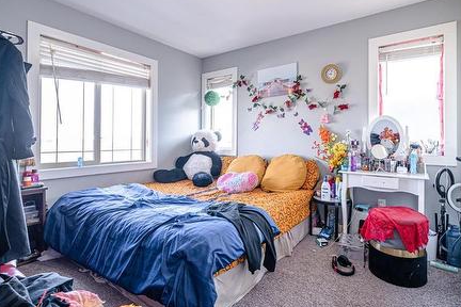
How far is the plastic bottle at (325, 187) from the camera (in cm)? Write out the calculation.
Edge pixels: (326, 175), (325, 200)
Physical span ≈ 26.9 cm
Apparent span = √((326 - 325)² + (200 - 175)²) = 25 px
Focal length ≈ 230 px
Distance = focal length · physical span / apparent span = 230 · 26.9 / 25 = 247.5 cm
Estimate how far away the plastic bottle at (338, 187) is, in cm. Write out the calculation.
Edge pixels: (337, 175), (337, 199)
Physical span ≈ 25.8 cm
Apparent span = 199 - 175 = 24 px
Distance = focal length · physical span / apparent span = 230 · 25.8 / 24 = 247.2 cm
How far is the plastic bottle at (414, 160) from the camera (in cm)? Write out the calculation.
Edge pixels: (414, 149), (414, 174)
Physical span ≈ 24.0 cm
Apparent span = 174 - 149 = 25 px
Distance = focal length · physical span / apparent span = 230 · 24.0 / 25 = 220.8 cm
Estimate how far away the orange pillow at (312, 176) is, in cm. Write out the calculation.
Edge pixels: (313, 159), (309, 189)
Physical span ≈ 36.7 cm
Apparent span = √((313 - 309)² + (189 - 159)²) = 30 px
Distance = focal length · physical span / apparent span = 230 · 36.7 / 30 = 281.4 cm
